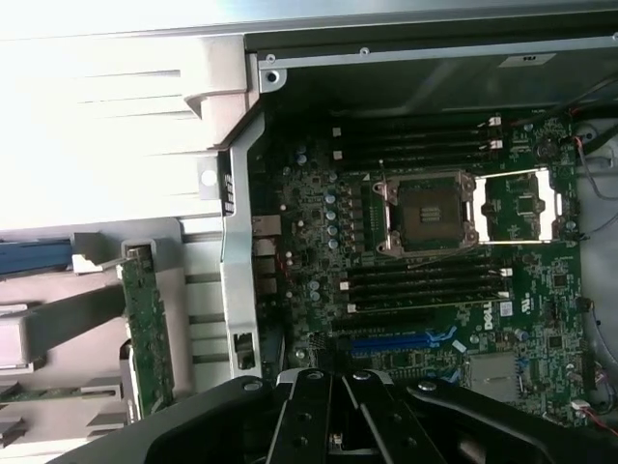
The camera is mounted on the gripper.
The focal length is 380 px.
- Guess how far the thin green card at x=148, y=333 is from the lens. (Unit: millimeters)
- I'd say 313 millimeters.
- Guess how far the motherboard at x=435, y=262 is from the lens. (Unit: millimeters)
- I'd say 352 millimeters.
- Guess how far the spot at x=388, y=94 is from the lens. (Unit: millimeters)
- I'd say 286 millimeters.
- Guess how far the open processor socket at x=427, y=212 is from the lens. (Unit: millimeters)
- I'd say 351 millimeters.
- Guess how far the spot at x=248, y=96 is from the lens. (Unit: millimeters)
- I'd say 203 millimeters.
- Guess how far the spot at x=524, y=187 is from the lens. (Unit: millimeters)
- I'd say 355 millimeters.
